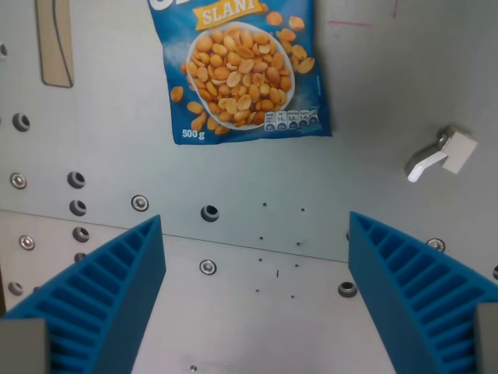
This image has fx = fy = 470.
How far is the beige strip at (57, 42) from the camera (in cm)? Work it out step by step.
True size: about 3.8 cm
Opposite edges: (39, 44), (72, 42)
Size in pixels = sqrt((72 - 39)^2 + (44 - 42)^2) = 33 px
Depth = focal length * true size / size in pixels = 470 * 3.8 / 33 = 54.1 cm
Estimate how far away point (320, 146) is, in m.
0.505
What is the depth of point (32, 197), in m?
0.598
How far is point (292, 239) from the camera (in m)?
0.564
